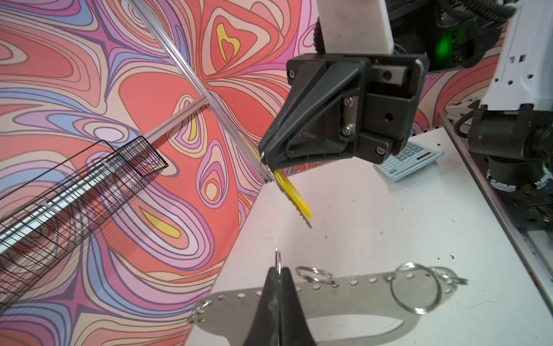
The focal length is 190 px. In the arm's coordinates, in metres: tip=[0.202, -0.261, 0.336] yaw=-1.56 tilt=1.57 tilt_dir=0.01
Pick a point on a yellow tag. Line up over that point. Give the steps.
Yellow tag: pixel (291, 191)
Spot straight below the gripper: below the image
Error right in the image ≈ 0.018 m
Error up in the image ≈ 0.051 m
Image right, in the arm's axes = (cos(yaw), sin(yaw)) = (cos(-1.56), sin(-1.56)) = (0.011, -1.000)
Image up, in the arm's axes = (-sin(yaw), cos(yaw)) = (1.000, 0.011)
Move = error right * image right + error up * image up = 0.018 * (0.011, -1.000) + 0.051 * (1.000, 0.011) = (0.051, -0.017) m
New position = tip + move = (0.202, -0.261) + (0.051, -0.017) = (0.253, -0.278) m
Length of the move = sqrt(0.051^2 + (-0.017)^2) = 0.054 m
Lined up already (within 0.02 m)? 0.054 >= 0.02, so no
